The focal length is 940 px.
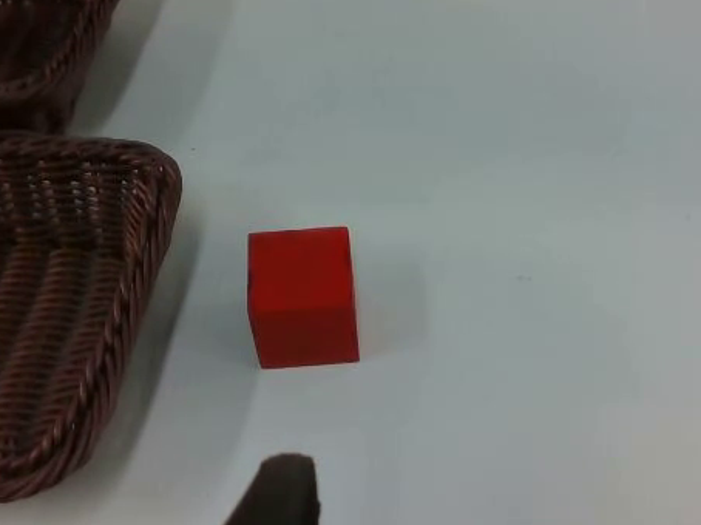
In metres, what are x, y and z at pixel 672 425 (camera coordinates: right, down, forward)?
(0.148, 0.075, 0.434)

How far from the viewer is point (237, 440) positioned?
44.2 centimetres

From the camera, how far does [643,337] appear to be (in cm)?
46.6

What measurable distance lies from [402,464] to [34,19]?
406 millimetres

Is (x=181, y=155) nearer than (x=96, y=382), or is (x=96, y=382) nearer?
(x=96, y=382)

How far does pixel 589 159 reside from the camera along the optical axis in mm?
548

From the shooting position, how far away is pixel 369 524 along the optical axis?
41.2cm

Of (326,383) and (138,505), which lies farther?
(326,383)

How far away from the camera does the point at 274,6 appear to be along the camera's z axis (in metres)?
0.664

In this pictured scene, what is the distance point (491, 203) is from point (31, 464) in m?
0.282

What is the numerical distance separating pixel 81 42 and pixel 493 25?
0.883ft

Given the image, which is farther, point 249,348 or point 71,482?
point 249,348

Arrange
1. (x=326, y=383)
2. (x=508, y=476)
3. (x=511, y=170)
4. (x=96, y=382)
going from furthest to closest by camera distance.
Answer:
1. (x=511, y=170)
2. (x=326, y=383)
3. (x=508, y=476)
4. (x=96, y=382)

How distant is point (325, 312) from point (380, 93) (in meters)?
0.212

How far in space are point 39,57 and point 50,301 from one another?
0.663 ft

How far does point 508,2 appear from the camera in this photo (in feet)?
2.138

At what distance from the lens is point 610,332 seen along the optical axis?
0.469m

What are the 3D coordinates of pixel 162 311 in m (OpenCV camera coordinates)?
(-0.098, 0.026, 0.495)

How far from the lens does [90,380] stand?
39.4 cm

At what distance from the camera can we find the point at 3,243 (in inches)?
20.20

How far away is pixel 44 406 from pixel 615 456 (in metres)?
0.264

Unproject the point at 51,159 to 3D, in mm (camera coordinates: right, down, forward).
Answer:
(-153, -53, 485)

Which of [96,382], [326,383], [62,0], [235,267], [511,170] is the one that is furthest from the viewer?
[62,0]
